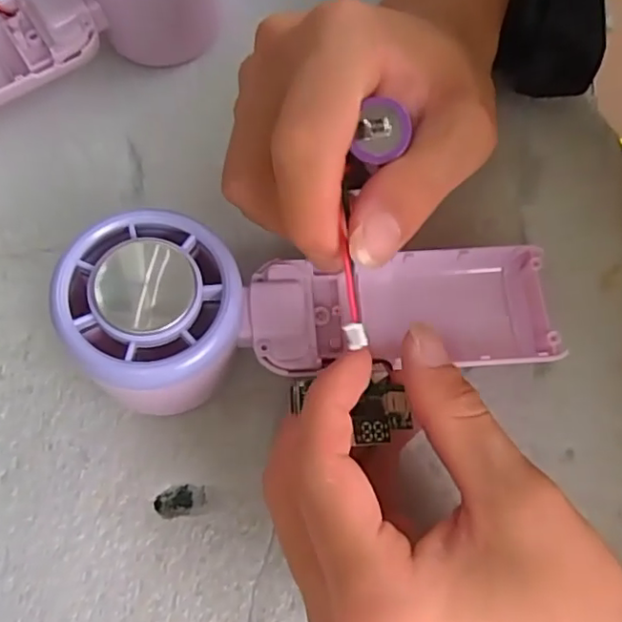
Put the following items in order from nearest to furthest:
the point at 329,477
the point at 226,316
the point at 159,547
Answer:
the point at 329,477, the point at 226,316, the point at 159,547

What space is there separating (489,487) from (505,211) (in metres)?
0.133

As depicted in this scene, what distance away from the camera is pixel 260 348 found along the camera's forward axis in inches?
7.89

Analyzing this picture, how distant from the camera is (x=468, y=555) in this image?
0.145 metres

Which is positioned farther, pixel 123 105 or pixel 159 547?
pixel 123 105

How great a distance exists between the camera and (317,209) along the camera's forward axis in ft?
0.500

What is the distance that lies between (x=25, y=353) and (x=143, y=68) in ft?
0.452

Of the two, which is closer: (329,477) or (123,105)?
(329,477)

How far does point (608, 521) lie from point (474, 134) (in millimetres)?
141

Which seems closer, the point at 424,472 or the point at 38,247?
the point at 424,472

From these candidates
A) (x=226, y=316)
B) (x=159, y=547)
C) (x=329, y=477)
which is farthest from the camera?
(x=159, y=547)

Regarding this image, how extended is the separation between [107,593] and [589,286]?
20.9cm

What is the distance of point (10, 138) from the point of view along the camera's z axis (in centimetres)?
24.9

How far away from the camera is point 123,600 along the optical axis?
7.59 inches

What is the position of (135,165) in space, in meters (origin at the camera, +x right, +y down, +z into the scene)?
(-0.075, -0.062, 0.254)

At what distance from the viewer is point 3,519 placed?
199 millimetres

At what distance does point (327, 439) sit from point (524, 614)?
0.199 ft

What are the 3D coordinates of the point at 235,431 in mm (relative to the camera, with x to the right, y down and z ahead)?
(-28, 44, 217)

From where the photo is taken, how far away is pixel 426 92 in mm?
174

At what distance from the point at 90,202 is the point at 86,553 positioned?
0.445 feet

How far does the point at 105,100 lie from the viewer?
262 mm

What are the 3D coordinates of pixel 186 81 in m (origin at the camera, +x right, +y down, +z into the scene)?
(-0.056, -0.103, 0.267)

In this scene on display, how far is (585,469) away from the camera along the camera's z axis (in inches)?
8.50
